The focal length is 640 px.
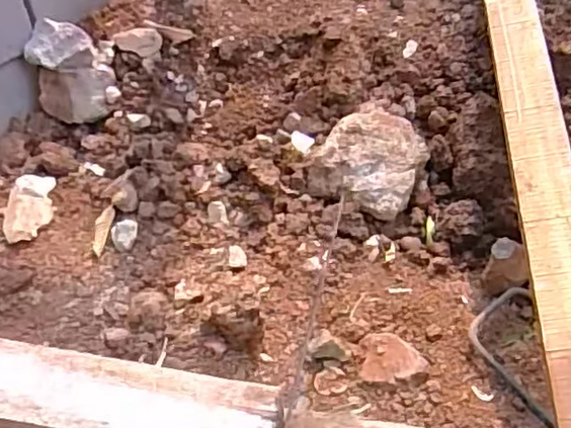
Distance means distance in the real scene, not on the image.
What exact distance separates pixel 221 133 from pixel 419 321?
34.6 cm

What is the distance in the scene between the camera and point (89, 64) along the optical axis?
0.80m

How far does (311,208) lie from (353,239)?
0.191 feet

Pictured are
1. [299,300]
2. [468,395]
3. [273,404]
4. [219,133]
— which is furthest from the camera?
[219,133]

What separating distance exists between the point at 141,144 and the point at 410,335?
14.81 inches

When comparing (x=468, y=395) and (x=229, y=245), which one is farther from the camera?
(x=229, y=245)

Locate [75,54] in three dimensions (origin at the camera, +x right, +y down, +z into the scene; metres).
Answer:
(-0.251, -0.192, 0.787)

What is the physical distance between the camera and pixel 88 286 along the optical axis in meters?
0.65

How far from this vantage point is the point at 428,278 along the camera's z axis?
660 millimetres

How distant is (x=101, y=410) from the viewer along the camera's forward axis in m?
0.41

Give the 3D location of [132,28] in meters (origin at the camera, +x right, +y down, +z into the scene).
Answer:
(-0.198, -0.241, 0.846)

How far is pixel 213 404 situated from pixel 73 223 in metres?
0.37

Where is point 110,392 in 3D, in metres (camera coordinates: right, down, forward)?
(-0.111, 0.114, 0.416)

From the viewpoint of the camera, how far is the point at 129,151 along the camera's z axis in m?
0.75

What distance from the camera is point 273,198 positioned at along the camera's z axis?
70.2cm

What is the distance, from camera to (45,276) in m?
0.65

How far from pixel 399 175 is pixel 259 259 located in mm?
179

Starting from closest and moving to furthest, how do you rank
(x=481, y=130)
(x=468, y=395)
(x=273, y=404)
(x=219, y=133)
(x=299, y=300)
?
(x=273, y=404)
(x=468, y=395)
(x=299, y=300)
(x=481, y=130)
(x=219, y=133)

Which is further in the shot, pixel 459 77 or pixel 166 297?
pixel 459 77

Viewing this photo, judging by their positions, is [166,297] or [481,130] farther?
[481,130]

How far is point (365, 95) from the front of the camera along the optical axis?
779mm

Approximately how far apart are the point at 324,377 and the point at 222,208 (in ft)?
0.75

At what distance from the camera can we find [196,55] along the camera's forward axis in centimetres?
84.2
